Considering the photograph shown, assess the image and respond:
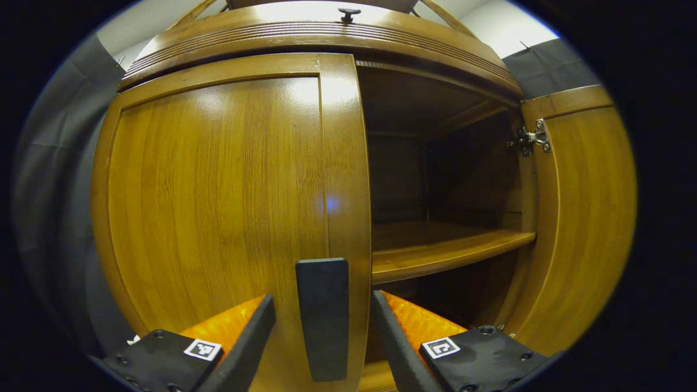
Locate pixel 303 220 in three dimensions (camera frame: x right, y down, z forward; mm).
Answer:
(-32, 20, 147)

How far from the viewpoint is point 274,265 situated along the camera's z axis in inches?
5.51

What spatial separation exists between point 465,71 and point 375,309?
0.32 meters

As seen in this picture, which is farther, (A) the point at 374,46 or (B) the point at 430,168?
(B) the point at 430,168

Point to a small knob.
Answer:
(349,13)

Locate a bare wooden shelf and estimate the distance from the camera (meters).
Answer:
[447, 251], 0.195 meters

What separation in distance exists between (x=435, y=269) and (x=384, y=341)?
9.0 centimetres

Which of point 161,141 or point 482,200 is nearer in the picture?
point 161,141

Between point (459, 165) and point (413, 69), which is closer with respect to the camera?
point (413, 69)

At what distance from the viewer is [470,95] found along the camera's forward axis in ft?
0.75

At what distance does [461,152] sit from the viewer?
0.40m

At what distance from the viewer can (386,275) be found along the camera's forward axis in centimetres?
15.3

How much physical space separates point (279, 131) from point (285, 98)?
3.4cm

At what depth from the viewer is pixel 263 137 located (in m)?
0.14

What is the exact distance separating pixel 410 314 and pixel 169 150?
8.67 inches

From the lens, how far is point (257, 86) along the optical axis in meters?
0.14

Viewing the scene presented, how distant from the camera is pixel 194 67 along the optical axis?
0.12 m

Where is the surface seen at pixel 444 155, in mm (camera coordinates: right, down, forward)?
(238, -112, 467)

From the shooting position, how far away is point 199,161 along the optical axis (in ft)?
0.41

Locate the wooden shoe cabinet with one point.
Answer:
[322,35]
